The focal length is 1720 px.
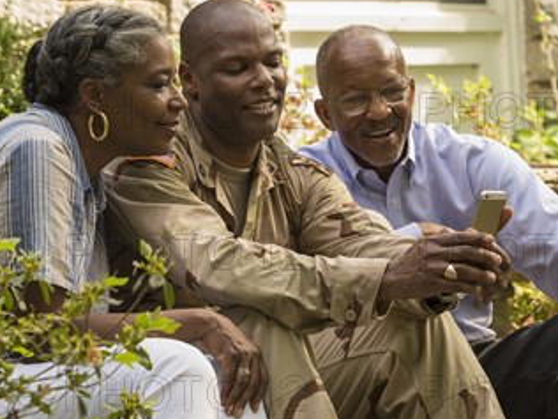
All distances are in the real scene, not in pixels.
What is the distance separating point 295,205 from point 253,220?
0.13 m

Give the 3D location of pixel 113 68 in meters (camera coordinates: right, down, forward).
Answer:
(-0.36, -0.30, 3.70)

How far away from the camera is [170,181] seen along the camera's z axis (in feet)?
12.4

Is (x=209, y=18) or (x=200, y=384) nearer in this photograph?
(x=200, y=384)

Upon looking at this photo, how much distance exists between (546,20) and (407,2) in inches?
24.6

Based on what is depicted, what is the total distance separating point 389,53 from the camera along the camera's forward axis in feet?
14.3

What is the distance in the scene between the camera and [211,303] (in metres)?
3.67

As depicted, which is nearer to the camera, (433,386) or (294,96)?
(433,386)

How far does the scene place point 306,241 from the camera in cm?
399

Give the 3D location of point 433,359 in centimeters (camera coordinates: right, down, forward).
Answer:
(33, 32, 372)

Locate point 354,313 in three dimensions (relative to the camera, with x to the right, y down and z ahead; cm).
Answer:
(15, 22, 357)

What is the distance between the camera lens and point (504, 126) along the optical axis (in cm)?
735

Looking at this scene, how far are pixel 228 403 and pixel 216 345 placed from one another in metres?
0.13

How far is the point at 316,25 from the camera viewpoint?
7.25m

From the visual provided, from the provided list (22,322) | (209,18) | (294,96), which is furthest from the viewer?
(294,96)

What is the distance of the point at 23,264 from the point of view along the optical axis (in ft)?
10.1

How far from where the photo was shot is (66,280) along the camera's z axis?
3.40 m

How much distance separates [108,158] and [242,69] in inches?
17.7

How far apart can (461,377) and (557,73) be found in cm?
436

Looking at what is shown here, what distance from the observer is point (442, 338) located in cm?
375

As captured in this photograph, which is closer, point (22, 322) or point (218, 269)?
point (22, 322)

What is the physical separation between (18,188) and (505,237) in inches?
53.1

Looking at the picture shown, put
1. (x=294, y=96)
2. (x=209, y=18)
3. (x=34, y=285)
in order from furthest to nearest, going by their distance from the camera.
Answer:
(x=294, y=96) → (x=209, y=18) → (x=34, y=285)
